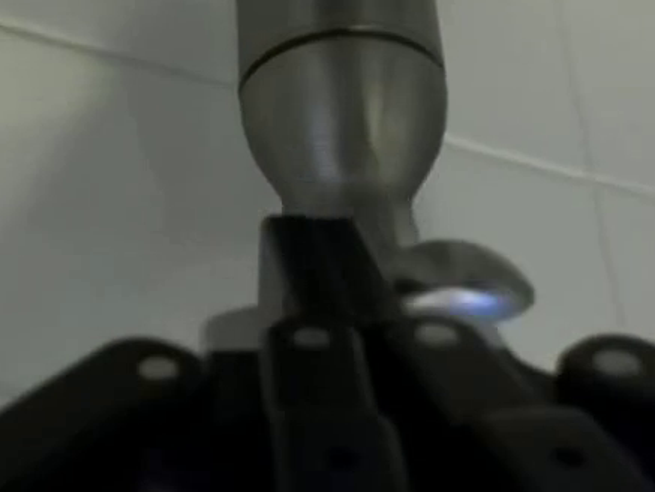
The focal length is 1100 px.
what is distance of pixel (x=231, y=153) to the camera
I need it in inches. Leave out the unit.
13.0
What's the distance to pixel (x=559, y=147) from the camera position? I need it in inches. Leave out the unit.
15.9
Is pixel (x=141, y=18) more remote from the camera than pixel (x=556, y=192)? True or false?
false
